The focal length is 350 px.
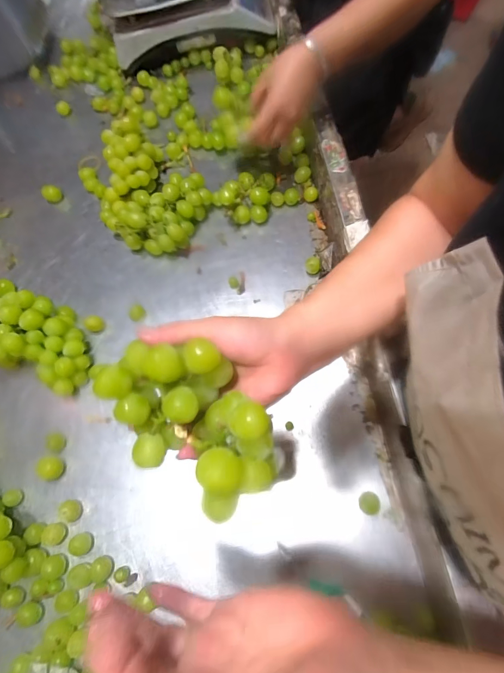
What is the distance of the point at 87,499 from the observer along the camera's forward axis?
45.2 centimetres

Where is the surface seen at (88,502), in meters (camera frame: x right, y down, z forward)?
(-0.204, 0.207, 0.450)

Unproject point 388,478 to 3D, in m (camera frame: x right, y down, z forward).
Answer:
(0.161, 0.166, 0.409)

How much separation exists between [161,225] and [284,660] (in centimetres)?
50.9

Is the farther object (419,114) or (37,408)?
(419,114)

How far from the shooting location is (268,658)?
0.164 metres

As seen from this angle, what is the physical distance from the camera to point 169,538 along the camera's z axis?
1.385ft

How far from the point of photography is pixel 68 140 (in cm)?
74.2

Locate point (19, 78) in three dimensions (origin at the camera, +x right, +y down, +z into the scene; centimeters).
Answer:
(-53.4, -59.6, 83.3)

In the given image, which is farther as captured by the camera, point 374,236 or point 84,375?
point 84,375

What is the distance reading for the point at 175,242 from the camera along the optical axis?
553 mm

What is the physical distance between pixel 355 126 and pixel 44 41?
0.672 m

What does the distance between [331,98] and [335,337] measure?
609 millimetres

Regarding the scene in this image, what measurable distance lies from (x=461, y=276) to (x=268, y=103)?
0.401 metres

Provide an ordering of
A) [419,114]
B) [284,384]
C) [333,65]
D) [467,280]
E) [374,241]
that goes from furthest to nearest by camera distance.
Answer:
[419,114] > [333,65] > [374,241] > [284,384] > [467,280]

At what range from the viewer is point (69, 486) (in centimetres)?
46.1

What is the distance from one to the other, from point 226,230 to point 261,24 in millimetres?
445

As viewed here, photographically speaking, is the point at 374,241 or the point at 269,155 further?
the point at 269,155

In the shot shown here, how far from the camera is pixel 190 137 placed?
623mm

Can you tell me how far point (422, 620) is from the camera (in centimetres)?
34.6

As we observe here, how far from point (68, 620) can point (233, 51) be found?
0.917m

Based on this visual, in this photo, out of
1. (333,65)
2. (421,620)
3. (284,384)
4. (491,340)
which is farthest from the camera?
(333,65)

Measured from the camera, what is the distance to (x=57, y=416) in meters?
0.494
